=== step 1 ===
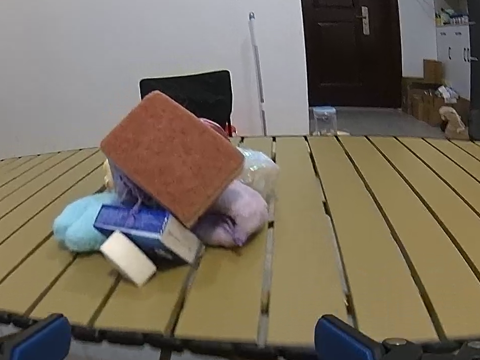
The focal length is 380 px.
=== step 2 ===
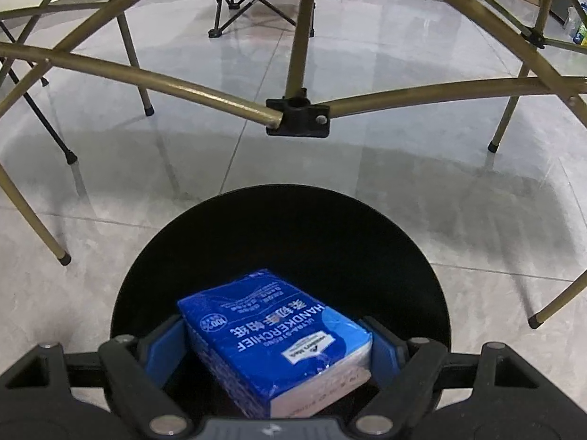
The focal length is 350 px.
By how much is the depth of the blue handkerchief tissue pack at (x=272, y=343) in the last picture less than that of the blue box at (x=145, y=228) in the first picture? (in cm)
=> 16.9 centimetres
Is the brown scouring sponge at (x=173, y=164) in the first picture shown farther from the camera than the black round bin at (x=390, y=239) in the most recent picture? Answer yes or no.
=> yes
